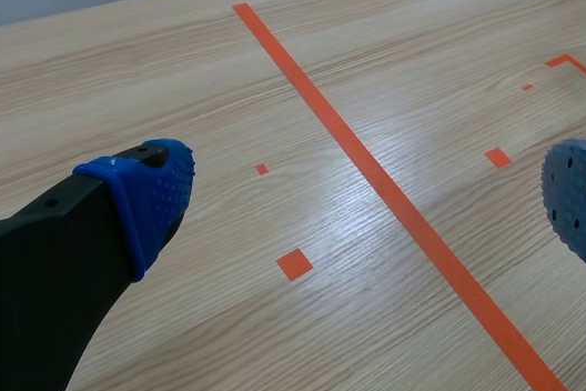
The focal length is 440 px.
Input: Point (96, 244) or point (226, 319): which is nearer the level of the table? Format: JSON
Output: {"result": "point (226, 319)"}
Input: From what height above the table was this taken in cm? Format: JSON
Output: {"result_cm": 30.6}
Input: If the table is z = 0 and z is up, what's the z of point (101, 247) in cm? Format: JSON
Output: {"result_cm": 22.5}
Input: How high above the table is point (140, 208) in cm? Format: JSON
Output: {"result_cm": 22.2}
